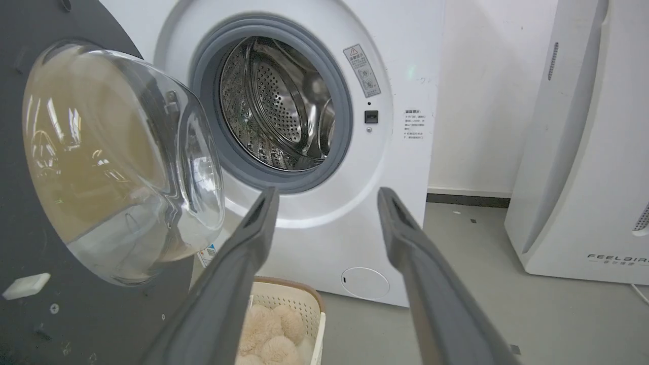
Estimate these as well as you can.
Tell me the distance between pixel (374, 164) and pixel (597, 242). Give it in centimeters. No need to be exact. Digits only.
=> 57
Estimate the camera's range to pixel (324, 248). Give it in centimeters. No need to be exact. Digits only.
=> 57
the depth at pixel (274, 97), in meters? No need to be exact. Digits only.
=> 0.85
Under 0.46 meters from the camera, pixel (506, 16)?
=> Nope
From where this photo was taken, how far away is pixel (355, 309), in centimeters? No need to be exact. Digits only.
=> 63
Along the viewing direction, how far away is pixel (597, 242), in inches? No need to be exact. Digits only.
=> 21
